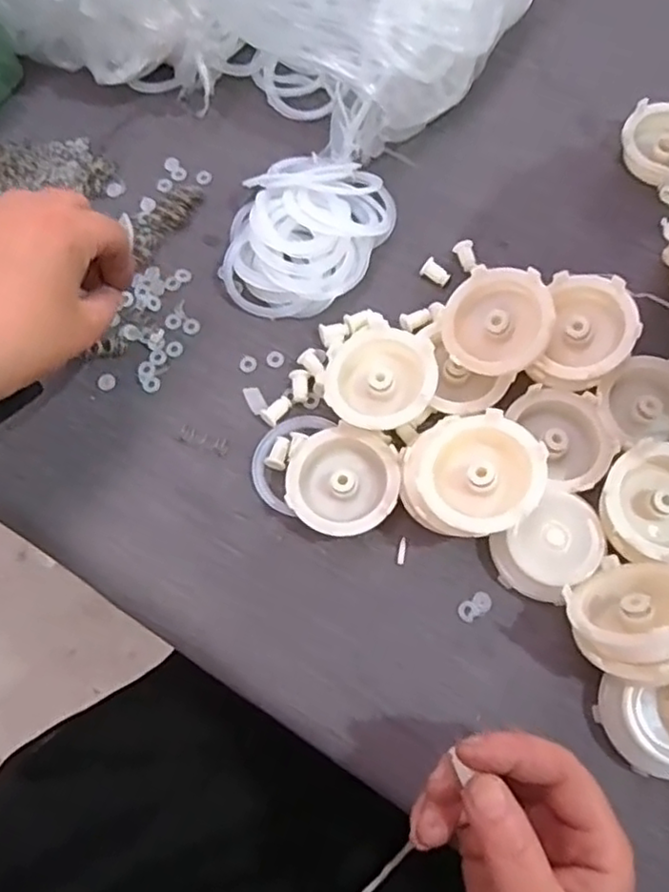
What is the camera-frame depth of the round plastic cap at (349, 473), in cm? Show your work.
Edges: (284, 480), (400, 480)
True size across the line of sight: about 5.7 cm
Size in the image = 400 - 284 = 116 px
Focal length: about 650 px
Distance = focal length * true size / size in the image = 650 * 5.7 / 116 = 31.9 cm
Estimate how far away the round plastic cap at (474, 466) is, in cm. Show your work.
Edges: (401, 473), (547, 473)
True size across the line of sight: about 6.6 cm
Size in the image = 547 - 401 = 146 px
Distance = focal length * true size / size in the image = 650 * 6.6 / 146 = 29.4 cm
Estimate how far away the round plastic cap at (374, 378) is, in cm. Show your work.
Edges: (324, 378), (438, 378)
True size across the line of sight: about 5.8 cm
Size in the image = 438 - 324 = 114 px
Distance = focal length * true size / size in the image = 650 * 5.8 / 114 = 33.1 cm
